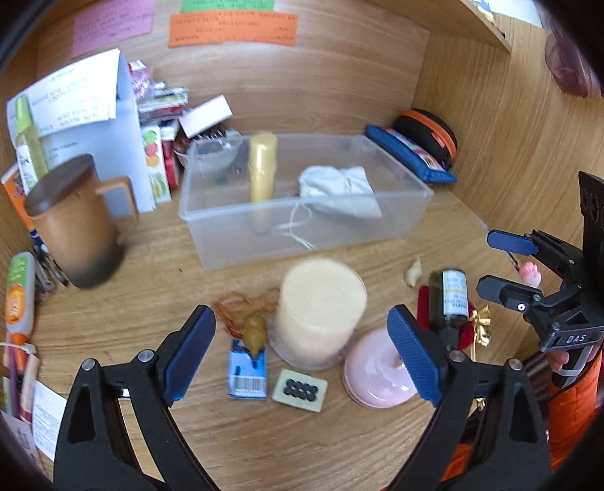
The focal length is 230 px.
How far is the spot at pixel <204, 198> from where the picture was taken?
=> Approx. 11.4 in
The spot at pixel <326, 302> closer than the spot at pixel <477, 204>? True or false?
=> True
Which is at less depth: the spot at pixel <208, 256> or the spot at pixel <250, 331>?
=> The spot at pixel <250, 331>
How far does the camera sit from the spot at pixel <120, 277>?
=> Approx. 7.3 in
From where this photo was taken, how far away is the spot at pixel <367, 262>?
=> Approx. 9.8 in
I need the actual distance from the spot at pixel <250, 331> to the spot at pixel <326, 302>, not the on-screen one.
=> Approx. 2.6 in
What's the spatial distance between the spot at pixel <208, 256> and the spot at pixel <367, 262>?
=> Approx. 6.5 in
